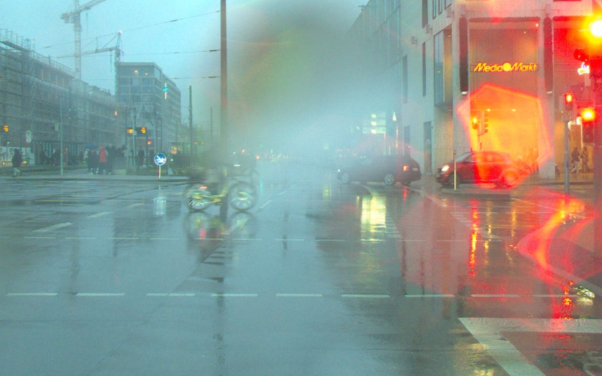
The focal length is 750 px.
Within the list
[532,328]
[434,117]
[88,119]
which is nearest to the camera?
[532,328]

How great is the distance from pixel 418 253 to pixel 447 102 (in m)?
12.7

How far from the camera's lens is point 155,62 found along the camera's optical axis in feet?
127

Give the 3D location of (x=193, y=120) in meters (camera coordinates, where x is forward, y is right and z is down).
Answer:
(39.51, -5.63, -3.38)

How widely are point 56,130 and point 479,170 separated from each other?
1023 inches

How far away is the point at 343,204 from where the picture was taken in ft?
187

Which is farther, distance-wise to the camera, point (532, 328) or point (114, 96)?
point (114, 96)

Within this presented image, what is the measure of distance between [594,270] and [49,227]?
9.64 metres

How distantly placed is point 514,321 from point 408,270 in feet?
165

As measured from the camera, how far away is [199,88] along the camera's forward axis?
1549 inches

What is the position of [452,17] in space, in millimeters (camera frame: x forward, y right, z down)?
(45343, 9246, -9916)

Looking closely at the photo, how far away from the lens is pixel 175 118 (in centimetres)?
3937

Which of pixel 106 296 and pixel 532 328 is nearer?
pixel 532 328

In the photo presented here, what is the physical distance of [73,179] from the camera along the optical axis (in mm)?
39081

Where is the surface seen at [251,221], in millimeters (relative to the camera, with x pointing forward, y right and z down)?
(16062, -1040, 675)

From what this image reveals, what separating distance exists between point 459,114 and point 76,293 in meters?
39.1

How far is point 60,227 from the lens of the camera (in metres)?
14.4

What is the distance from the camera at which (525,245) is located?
12.5 m

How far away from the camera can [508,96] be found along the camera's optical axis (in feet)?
158

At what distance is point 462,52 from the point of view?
44.6 m

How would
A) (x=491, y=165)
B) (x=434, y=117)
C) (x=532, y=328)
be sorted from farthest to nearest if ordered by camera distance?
(x=434, y=117), (x=491, y=165), (x=532, y=328)

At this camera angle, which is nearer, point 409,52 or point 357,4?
point 357,4

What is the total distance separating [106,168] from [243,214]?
95.9ft
